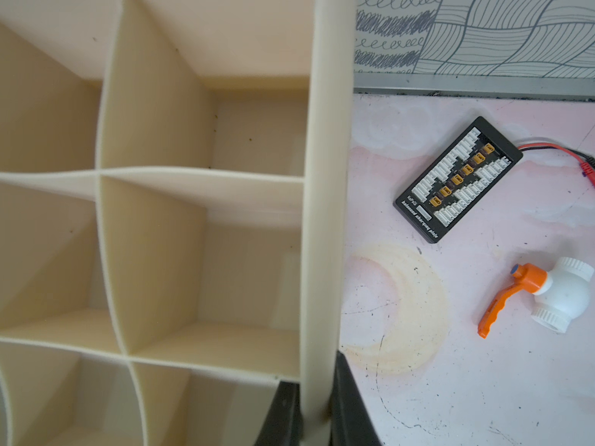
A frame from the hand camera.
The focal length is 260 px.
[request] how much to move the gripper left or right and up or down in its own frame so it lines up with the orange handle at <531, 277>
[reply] right: 24.0 centimeters, down: 8.7 centimeters
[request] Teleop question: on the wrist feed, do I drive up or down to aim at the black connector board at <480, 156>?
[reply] up
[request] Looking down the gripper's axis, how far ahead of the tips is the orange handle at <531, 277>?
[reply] approximately 16.9 centimeters
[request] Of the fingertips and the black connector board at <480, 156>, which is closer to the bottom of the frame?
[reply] the fingertips
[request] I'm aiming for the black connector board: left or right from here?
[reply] right
